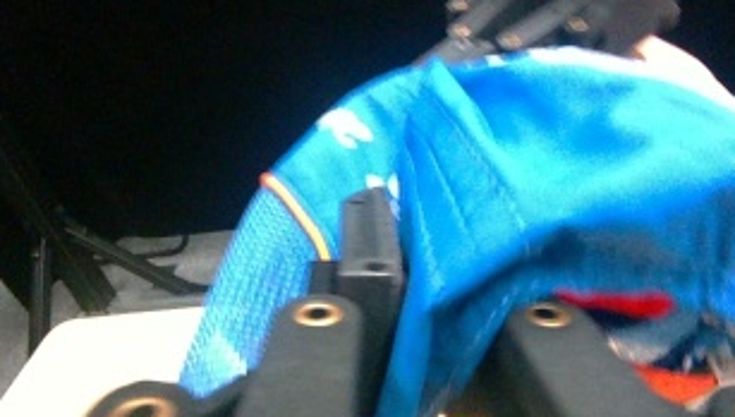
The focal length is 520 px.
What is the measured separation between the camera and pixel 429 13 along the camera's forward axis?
3.633ft

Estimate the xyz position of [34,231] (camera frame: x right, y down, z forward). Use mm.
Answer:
(-897, 61, 1359)

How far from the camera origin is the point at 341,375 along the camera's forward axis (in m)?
0.06

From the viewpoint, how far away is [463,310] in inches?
3.08

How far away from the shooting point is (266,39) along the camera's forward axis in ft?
3.85

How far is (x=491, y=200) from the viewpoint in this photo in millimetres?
84

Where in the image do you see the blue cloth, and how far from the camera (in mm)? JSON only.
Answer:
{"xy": [513, 204], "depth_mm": 80}

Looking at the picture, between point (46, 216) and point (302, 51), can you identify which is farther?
point (46, 216)

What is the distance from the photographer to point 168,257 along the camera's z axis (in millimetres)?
1643

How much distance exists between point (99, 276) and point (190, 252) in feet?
0.90

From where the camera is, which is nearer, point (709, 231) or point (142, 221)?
point (709, 231)

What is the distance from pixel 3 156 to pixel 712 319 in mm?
1485

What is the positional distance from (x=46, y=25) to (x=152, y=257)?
75.4 centimetres

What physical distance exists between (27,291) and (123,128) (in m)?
0.54

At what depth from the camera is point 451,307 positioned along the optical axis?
7.8cm

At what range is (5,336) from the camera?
1538mm

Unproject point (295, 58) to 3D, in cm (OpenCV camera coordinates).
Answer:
(-16.7, -34.6, 119.9)

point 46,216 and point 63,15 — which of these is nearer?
point 63,15
